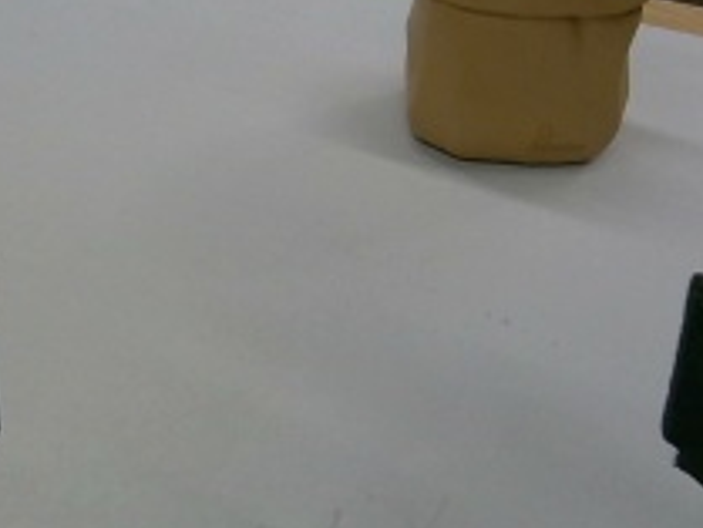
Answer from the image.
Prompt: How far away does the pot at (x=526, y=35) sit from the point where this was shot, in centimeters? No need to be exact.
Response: Roughly 24 cm.

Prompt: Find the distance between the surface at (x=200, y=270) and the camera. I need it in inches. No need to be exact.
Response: Roughly 9 in from the viewpoint.

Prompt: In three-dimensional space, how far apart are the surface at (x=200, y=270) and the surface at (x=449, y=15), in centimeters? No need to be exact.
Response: Looks like 12 cm.

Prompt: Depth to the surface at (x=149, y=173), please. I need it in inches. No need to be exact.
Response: Looks like 10 in.

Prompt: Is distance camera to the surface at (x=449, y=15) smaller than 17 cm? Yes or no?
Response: no

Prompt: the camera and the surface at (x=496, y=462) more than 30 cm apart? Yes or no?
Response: no

